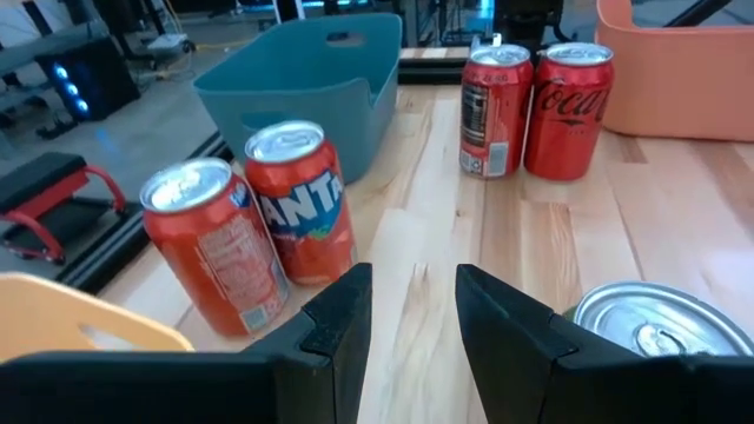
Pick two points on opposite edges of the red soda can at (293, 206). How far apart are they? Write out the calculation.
Physical span ≈ 5.9 cm
Edges: (266, 218), (343, 187)
Apparent span = √((343 − 266)² + (218 − 187)²) = 83 px
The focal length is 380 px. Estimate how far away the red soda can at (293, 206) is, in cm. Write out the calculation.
Depth = focal length × physical span / apparent span = 380 × 5.9 / 83 = 27.0 cm
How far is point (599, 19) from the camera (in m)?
0.417
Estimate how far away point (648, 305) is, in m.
0.136
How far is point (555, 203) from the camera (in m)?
0.371
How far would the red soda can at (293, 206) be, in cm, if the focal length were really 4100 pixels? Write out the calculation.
Depth = focal length × physical span / apparent span = 4100 × 5.9 / 83 = 291.4 cm
